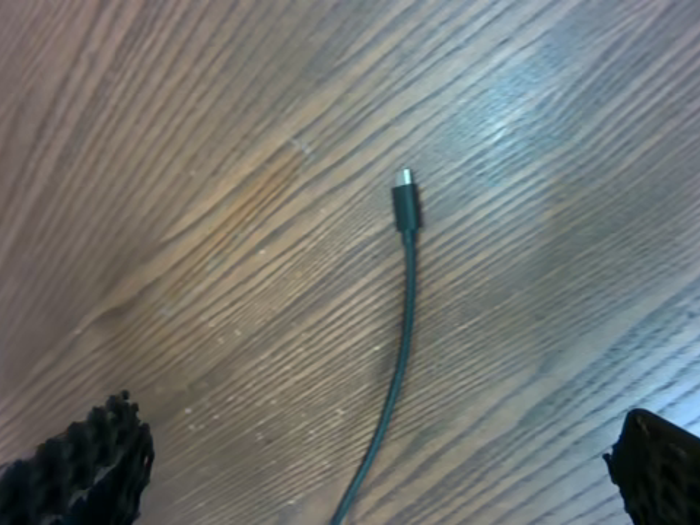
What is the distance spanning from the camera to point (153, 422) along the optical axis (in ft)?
0.985

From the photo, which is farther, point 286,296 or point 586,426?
point 286,296

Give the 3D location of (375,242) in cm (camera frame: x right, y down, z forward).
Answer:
(1.3, -0.9, 22.5)

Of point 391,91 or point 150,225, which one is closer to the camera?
point 391,91

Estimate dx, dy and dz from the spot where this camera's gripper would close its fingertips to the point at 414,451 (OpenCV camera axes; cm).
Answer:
(2.5, 6.1, 14.3)

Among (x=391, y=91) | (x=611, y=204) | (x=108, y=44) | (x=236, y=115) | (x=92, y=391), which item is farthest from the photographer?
(x=92, y=391)

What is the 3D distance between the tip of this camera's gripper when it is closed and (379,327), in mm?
138

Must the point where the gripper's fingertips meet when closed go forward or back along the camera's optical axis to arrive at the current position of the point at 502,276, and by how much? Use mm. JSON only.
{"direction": "forward", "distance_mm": 111}

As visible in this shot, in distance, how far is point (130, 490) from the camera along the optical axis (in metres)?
0.091

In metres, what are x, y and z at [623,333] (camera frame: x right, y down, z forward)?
(0.116, 0.030, 0.191)

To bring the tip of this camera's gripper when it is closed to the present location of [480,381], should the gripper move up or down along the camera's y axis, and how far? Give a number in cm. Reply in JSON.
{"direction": "down", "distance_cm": 2.1}

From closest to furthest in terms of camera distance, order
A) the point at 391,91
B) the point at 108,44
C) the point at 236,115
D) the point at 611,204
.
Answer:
the point at 611,204, the point at 391,91, the point at 236,115, the point at 108,44

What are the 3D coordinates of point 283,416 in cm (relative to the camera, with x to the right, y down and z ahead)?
(-3.6, 8.4, 26.3)

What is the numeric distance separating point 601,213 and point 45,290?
323mm

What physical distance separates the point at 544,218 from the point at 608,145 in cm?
3.8

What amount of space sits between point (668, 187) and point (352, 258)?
0.455 ft

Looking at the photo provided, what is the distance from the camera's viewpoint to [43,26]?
27.7cm

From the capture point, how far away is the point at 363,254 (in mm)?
228

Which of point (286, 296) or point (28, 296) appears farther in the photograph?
point (28, 296)

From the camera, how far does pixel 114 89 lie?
0.266m

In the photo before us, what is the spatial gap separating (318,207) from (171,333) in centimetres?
12.1

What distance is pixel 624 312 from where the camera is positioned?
0.620 ft

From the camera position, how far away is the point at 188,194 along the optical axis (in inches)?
10.21

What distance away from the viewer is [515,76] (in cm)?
18.9

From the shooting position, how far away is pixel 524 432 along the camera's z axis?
0.214m

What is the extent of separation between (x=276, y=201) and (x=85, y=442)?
172mm

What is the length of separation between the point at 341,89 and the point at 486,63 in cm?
6.5
